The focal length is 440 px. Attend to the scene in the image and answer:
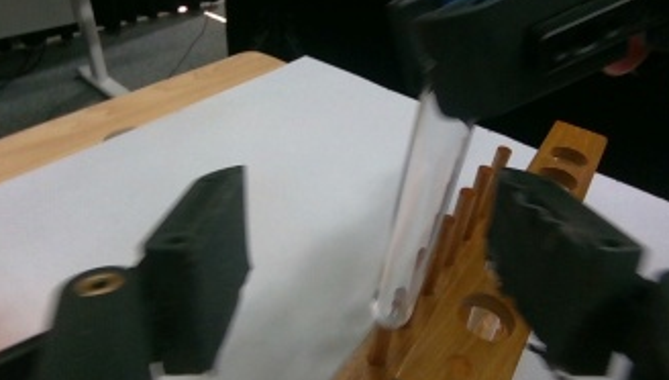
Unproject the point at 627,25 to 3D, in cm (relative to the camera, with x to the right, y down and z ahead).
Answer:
(5.7, -3.2, 8.6)

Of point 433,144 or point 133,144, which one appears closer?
point 433,144

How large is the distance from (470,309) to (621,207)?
0.278m

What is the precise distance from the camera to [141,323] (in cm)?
6.1

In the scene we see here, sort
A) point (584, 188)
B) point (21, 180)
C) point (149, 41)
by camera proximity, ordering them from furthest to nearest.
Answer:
1. point (149, 41)
2. point (21, 180)
3. point (584, 188)

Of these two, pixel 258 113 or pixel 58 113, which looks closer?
pixel 258 113

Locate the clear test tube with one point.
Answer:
(421, 215)

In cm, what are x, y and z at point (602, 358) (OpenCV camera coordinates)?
(4.5, 2.9, 7.6)

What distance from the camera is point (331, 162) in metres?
0.395

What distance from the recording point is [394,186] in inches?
14.90

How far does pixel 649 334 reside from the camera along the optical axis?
6.6 cm

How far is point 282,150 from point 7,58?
196.0 cm

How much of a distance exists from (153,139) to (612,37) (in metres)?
0.379

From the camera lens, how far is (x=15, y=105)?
152.2 centimetres

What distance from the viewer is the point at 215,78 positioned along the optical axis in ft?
1.771

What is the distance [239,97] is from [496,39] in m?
0.416

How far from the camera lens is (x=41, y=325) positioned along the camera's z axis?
0.247 m

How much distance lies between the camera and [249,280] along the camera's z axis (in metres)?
0.286
